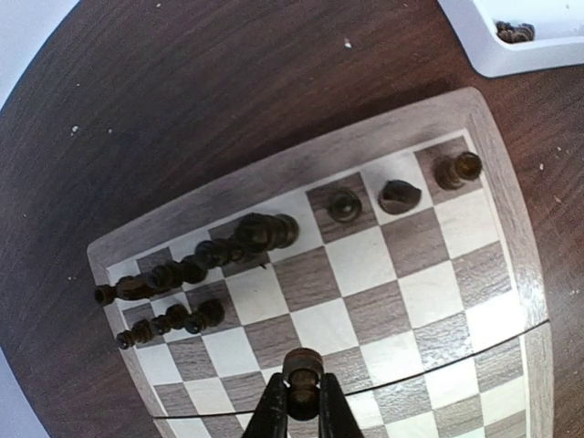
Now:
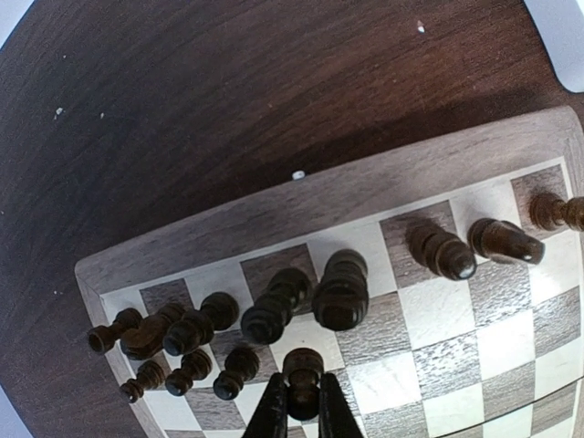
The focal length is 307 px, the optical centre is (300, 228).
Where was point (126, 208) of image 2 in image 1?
[129, 202]
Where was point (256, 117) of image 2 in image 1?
[223, 126]
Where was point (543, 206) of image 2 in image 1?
[442, 169]
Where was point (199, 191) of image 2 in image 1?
[183, 184]
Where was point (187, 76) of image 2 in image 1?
[173, 98]
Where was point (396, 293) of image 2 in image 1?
[323, 247]
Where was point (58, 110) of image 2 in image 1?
[74, 128]
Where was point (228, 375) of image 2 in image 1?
[196, 314]
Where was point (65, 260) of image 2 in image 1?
[79, 249]
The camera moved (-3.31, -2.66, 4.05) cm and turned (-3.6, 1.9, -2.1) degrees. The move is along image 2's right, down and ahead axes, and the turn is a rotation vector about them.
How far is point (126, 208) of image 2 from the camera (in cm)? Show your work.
Match in image 1: (129, 202)
Lens distortion: too large to triangulate
Depth by eye ~ 16.8 cm
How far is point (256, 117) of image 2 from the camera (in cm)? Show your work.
Match in image 1: (223, 126)
Lens distortion: too large to triangulate
Depth by eye ~ 14.9 cm
